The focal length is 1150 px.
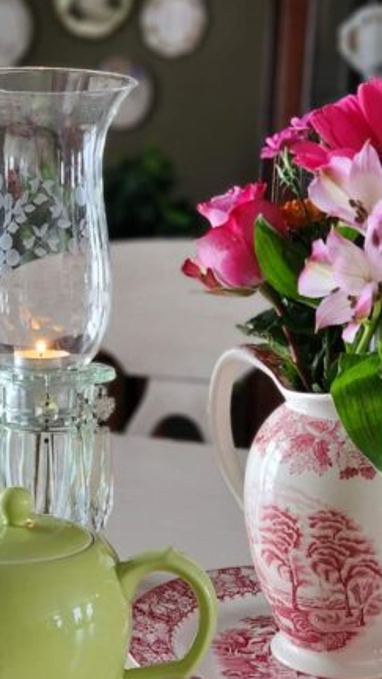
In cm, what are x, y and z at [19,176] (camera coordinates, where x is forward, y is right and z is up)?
(76, -11, 11)

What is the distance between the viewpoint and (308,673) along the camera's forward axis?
656mm

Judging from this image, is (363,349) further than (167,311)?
No

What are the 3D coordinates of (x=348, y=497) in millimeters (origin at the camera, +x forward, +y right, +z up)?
(618, 83, -84)

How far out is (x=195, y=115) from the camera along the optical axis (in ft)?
9.31

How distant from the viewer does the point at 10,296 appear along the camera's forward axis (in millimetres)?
759

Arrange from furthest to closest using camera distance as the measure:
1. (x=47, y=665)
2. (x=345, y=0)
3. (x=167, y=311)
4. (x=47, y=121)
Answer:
(x=345, y=0), (x=167, y=311), (x=47, y=121), (x=47, y=665)

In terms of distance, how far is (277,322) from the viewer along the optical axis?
0.66 m

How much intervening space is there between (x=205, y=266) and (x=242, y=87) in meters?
2.23

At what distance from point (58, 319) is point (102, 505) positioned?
0.16 metres

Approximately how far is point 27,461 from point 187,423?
1.14m

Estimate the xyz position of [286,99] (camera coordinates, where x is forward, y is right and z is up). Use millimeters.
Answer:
(2345, 187, 472)

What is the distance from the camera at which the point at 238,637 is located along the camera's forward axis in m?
0.71

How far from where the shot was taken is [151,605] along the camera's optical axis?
0.73 metres

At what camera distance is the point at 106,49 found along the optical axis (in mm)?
2902

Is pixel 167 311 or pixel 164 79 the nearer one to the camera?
pixel 167 311

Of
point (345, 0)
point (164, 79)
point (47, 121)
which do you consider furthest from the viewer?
point (164, 79)

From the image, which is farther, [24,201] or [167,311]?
[167,311]

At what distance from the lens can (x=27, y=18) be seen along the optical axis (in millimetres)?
2953

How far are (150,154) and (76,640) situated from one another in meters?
2.17

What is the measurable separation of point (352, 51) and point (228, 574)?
5.80 feet

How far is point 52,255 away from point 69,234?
0.02 m

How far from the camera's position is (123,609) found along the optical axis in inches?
22.1
